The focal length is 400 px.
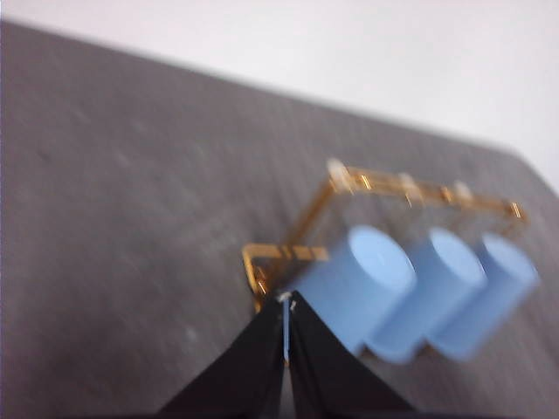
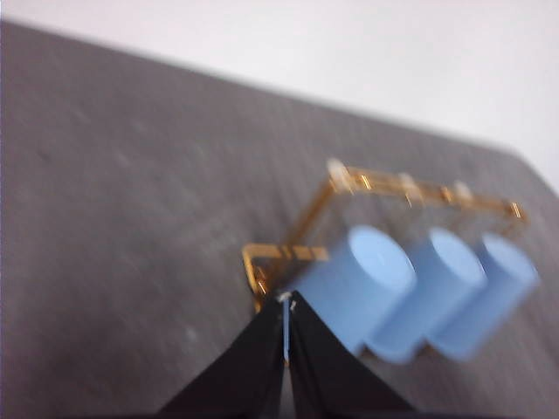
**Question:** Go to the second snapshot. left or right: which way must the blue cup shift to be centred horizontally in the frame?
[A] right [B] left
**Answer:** B

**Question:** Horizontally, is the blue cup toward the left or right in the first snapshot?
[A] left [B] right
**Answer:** B

